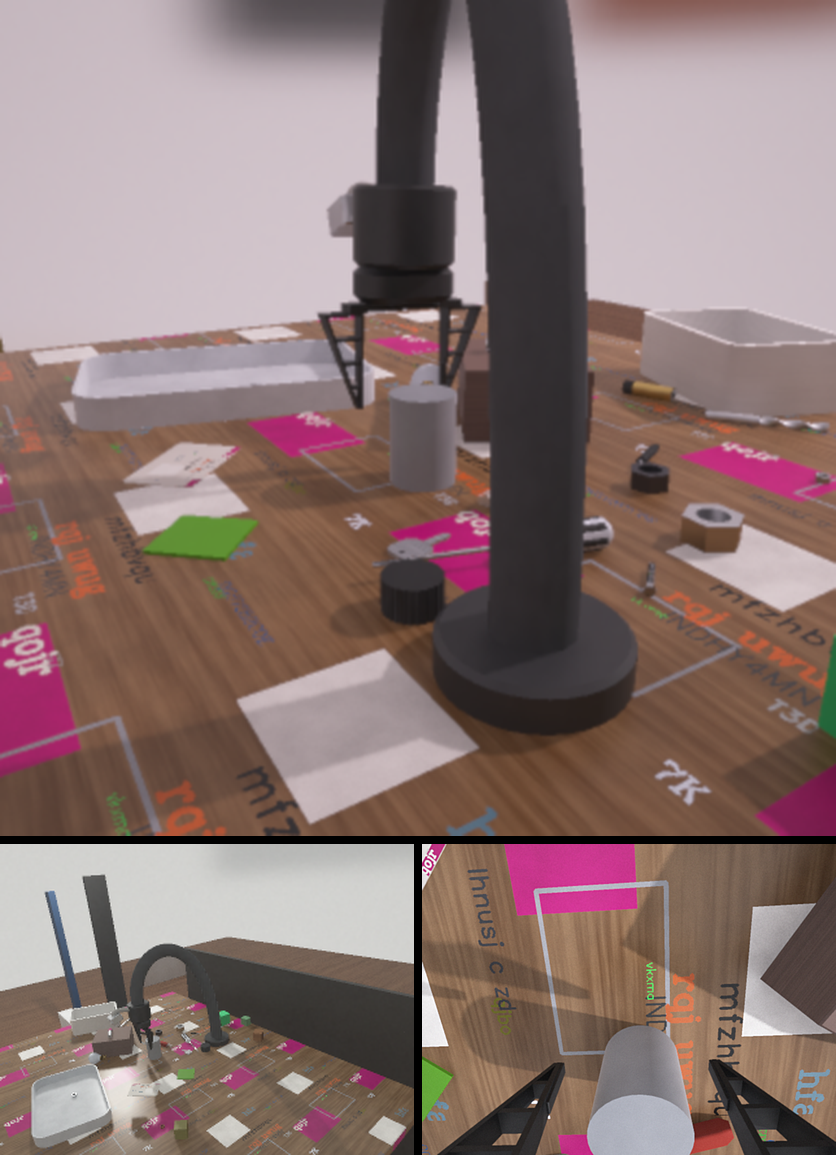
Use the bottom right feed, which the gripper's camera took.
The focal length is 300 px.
(1) Guess how far the plug located at [711, 1135] is from the lens. In centimetres, please.
Solution: 19.5 centimeters.
(2) What's the distance to the cylinder located at [641, 1098] from the camera position? In centimetres, please.
Solution: 12.4 centimeters.
(3) Is pixel [790, 1055] less than 30 centimeters out from the lens?
Solution: Yep.
